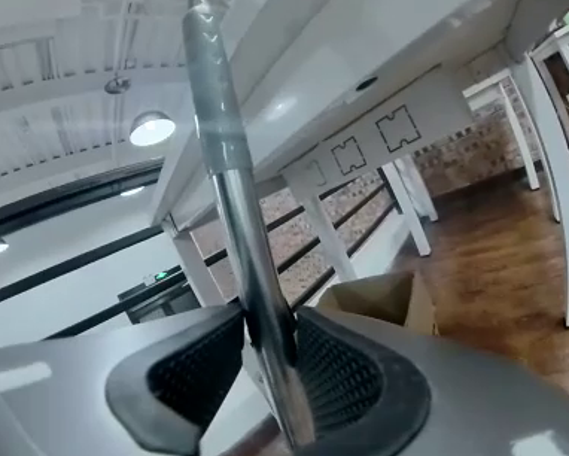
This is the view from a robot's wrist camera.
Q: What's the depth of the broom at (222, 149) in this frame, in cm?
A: 9.3
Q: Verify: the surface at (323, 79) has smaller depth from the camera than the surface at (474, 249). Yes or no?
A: yes
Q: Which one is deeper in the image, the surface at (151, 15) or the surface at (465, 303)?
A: surface at (151, 15)
